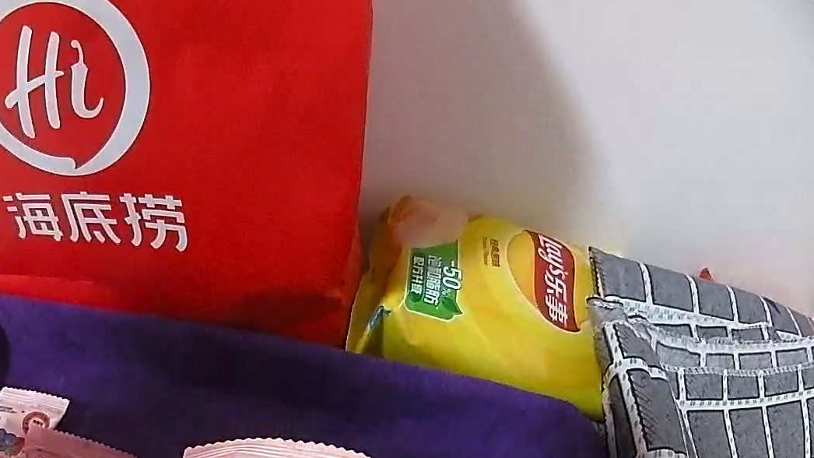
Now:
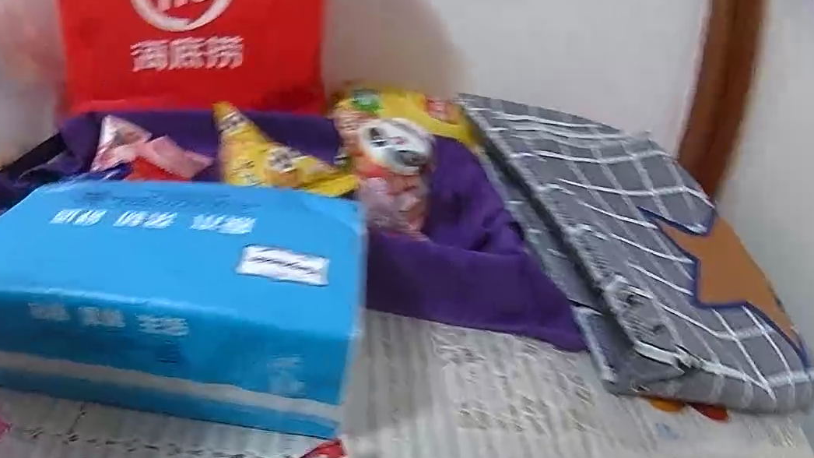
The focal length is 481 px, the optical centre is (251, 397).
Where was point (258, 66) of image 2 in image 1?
[221, 251]
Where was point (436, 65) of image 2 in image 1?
[554, 174]
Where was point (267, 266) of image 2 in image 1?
out of view
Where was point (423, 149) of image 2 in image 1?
out of view
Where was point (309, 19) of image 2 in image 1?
[325, 163]
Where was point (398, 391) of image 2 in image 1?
out of view
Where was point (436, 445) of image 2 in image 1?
out of view
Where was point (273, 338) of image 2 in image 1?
out of view
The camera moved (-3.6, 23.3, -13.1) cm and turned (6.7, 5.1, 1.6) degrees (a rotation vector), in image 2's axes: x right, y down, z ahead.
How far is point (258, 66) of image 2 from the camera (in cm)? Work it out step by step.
In image 1: (221, 251)
Lens distortion: too large to triangulate
Depth by eye ≈ 32.3 cm
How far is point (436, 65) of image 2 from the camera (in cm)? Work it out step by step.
In image 1: (554, 174)
Lens distortion: too large to triangulate
Depth by eye ≈ 38.1 cm
